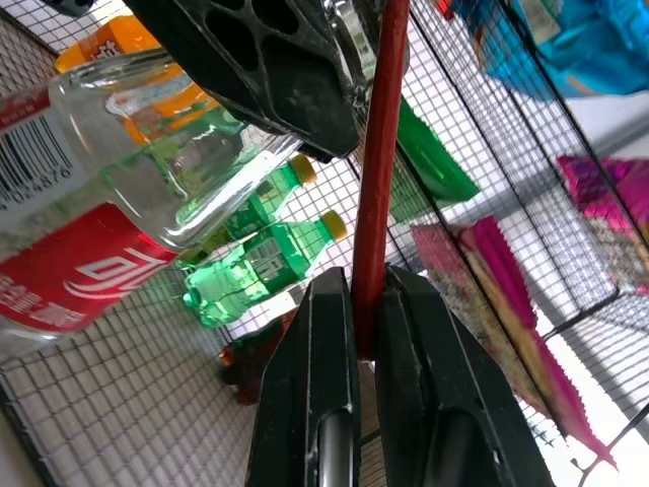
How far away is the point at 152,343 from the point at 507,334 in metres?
0.231

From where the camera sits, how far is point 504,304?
0.222 meters

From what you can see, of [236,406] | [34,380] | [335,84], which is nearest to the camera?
[335,84]

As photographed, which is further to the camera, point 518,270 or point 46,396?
point 518,270

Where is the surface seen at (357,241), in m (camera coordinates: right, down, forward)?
(0.008, 0.000, 0.084)

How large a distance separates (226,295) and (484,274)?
0.227 meters

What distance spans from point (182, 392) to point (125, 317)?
6.5cm

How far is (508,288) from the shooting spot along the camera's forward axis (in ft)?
0.706

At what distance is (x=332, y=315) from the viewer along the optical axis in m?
0.075

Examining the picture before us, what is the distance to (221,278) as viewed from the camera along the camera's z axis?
1.211 ft

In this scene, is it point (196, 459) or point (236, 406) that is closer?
point (196, 459)

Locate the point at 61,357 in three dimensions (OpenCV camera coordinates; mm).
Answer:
(-125, 56, 191)

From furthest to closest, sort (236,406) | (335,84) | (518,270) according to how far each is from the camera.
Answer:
(236,406)
(518,270)
(335,84)

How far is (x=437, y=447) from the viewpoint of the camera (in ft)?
0.197

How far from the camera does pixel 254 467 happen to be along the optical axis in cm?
5.6

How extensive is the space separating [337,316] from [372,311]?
1.1cm

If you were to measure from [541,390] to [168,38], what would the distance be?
0.251 meters

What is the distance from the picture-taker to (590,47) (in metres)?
0.263

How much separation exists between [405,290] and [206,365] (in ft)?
0.968

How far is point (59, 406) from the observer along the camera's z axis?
17.5cm

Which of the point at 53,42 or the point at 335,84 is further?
the point at 53,42

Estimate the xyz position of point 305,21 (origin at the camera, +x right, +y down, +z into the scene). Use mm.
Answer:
(-3, -41, 74)

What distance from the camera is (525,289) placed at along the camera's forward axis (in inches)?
8.47
